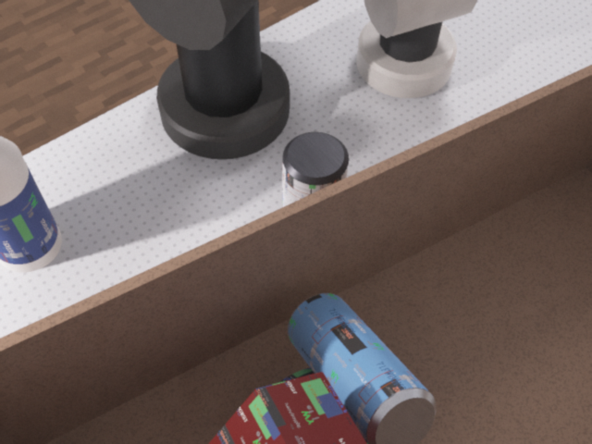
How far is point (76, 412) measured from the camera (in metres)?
0.565

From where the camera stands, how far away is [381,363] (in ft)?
1.602

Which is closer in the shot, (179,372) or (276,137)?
(179,372)

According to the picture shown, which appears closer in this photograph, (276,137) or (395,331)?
(395,331)

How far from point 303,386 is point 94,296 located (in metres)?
0.145

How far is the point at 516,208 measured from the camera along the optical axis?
707mm

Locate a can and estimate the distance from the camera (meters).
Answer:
[362, 372], 0.486 meters

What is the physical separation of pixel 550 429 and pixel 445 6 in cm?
39.8

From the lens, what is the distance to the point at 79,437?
0.583 metres

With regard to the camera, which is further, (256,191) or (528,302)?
(256,191)

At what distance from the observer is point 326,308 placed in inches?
21.60

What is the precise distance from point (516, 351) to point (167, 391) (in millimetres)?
300

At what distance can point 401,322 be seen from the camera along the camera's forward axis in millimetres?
641

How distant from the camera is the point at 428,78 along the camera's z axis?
0.761m

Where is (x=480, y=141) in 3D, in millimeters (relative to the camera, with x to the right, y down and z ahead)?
(144, -62, 566)

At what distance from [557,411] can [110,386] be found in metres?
0.362

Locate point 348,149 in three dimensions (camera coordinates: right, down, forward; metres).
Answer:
(0.054, -0.075, 0.748)

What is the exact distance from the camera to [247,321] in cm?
60.0
